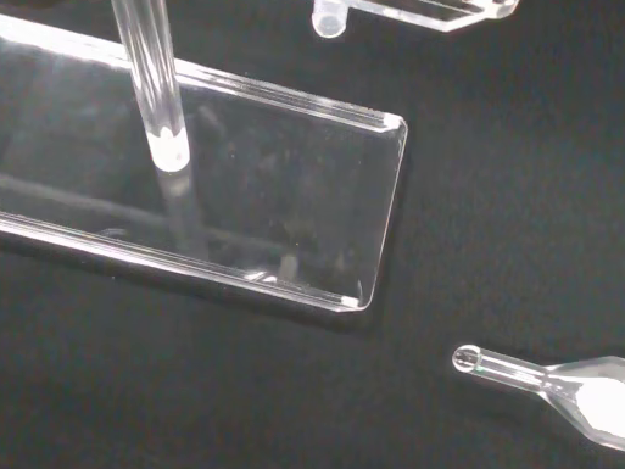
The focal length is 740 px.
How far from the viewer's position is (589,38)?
0.375 meters

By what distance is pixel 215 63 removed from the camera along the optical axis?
352mm

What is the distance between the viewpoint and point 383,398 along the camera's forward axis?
0.301 meters

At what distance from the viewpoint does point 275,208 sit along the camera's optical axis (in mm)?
327

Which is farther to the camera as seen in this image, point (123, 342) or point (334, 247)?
point (334, 247)

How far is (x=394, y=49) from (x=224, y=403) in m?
0.187

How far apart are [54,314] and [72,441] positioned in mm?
51

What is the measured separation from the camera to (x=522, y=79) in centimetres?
36.3

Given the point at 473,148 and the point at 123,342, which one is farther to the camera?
the point at 473,148

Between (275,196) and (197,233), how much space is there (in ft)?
0.124

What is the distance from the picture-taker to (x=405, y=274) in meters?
0.321

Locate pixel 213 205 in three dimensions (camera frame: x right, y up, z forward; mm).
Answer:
(-43, 13, 326)

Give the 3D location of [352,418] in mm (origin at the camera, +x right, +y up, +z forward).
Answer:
(16, -74, 297)

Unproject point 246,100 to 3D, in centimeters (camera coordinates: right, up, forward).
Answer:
(-3.0, 6.2, 34.6)

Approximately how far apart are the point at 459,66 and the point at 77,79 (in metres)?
0.179

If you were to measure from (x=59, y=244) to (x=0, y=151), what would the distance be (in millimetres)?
51

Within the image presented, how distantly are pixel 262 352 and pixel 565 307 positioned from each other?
133mm

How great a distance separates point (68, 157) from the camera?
32.9 cm

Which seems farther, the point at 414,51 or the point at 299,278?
the point at 414,51

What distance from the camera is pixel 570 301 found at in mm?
322

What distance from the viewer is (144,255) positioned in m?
0.315
